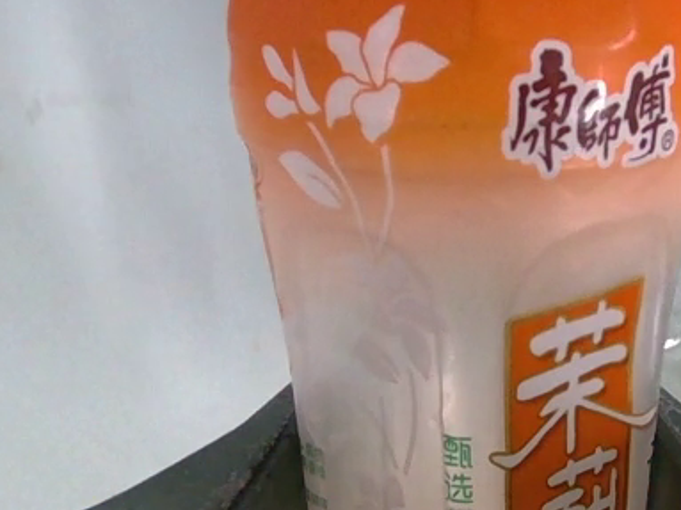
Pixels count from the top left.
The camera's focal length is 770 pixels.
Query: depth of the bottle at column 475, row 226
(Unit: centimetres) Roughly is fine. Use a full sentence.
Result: The bottle at column 475, row 226 is at a depth of 8 cm.
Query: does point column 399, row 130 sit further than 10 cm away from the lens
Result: no
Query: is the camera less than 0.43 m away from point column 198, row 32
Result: yes
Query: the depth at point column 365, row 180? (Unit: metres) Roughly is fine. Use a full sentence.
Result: Seen from the camera, point column 365, row 180 lies at a depth of 0.08 m.
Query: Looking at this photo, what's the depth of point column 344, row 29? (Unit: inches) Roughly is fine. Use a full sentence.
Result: From where the picture was taken, point column 344, row 29 is about 3 in away.
